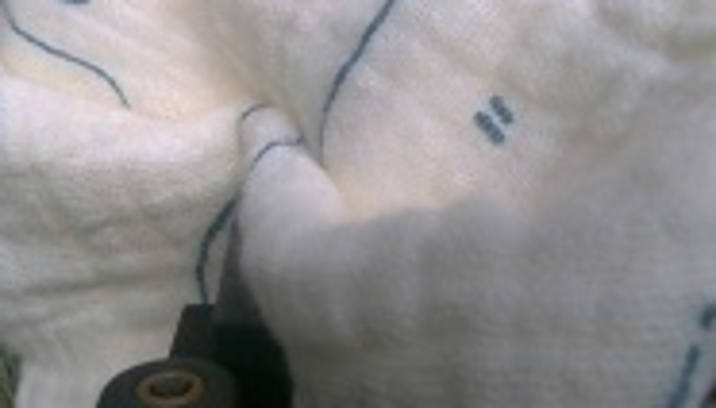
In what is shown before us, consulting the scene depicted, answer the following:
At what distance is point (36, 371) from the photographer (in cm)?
11.9

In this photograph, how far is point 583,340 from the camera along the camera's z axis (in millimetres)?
66

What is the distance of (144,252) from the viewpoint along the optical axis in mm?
109

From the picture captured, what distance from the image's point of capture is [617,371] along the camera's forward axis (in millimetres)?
66

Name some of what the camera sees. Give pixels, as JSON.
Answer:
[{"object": "cloth", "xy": [425, 263]}]

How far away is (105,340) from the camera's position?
0.379 feet

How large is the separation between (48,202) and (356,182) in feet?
0.14

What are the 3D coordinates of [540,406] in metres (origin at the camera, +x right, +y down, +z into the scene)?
(0.015, 0.016, 0.067)

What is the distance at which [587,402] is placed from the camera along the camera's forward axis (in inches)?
2.60

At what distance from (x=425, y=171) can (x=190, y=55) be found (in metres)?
0.04

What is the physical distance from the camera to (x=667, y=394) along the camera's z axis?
2.60 inches

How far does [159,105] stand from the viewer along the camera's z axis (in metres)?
0.11

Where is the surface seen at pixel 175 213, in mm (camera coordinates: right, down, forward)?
(-23, 1, 105)
